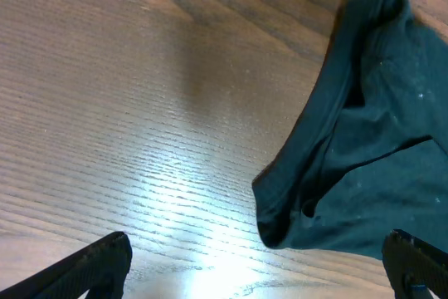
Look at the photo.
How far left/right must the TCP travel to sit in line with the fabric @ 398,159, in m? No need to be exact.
To line the gripper up with the fabric @ 398,159, it needs to move 0.12 metres right.
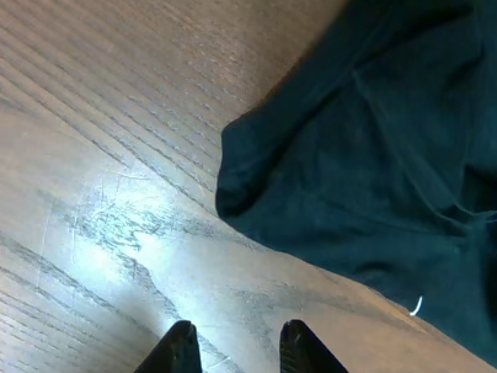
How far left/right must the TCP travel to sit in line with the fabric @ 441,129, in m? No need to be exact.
To line the gripper up with the fabric @ 441,129, it needs to move 0.11 metres right.
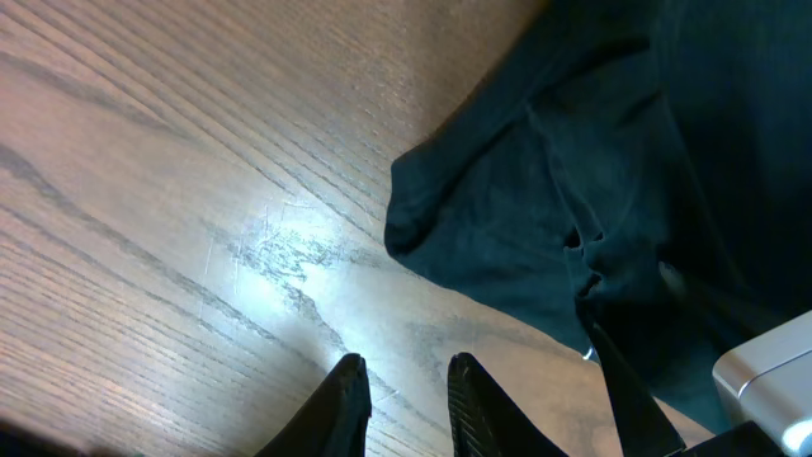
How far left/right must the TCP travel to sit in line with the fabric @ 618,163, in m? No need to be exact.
To line the gripper up with the fabric @ 618,163, it needs to move 0.10 metres right.
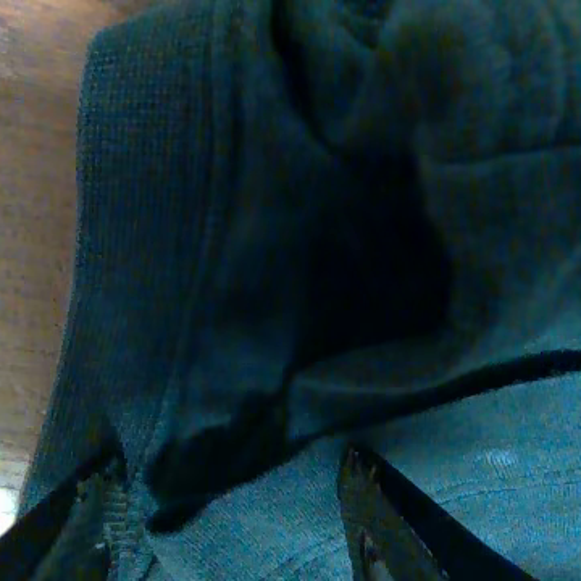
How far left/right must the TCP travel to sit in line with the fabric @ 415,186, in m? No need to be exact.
To line the gripper up with the fabric @ 415,186, it needs to move 0.03 metres right.
